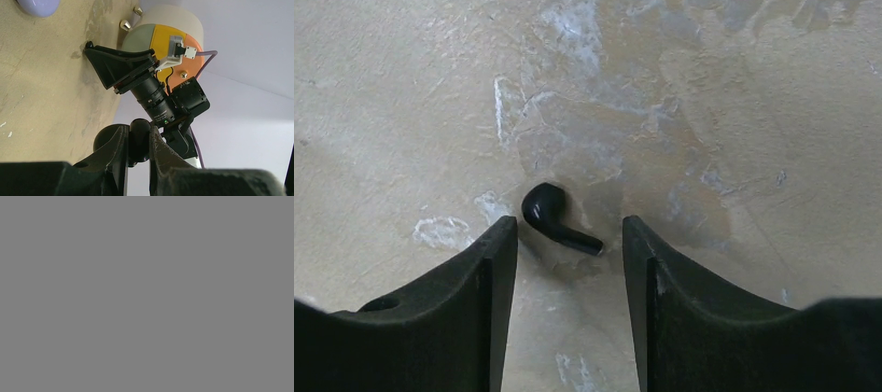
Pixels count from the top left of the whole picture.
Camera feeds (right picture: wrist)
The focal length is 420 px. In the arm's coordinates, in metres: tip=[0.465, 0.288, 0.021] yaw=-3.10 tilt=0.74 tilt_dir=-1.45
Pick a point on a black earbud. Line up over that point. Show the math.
Black earbud: at (557, 219)
Going straight down, the gripper lands at: (569, 222)
Gap right in the picture ≈ -0.005 m
Gap up in the picture ≈ 0.001 m
Picture right, in the arm's axes = (cos(yaw), sin(yaw)) = (cos(-3.10), sin(-3.10)) = (-0.999, -0.042)
Picture up, in the arm's axes = (-sin(yaw), cos(yaw)) = (0.042, -0.999)
Move = gap right × picture right + gap up × picture up = -0.005 × (-0.999, -0.042) + 0.001 × (0.042, -0.999) = (0.005, -0.001) m
Goal = tip + move = (0.465, 0.288) + (0.005, -0.001) = (0.470, 0.287) m
Length of the move = √(0.005² + (-0.001)²) = 0.005 m
Lined up already (within 0.02 m)? 0.005 < 0.02, so yes
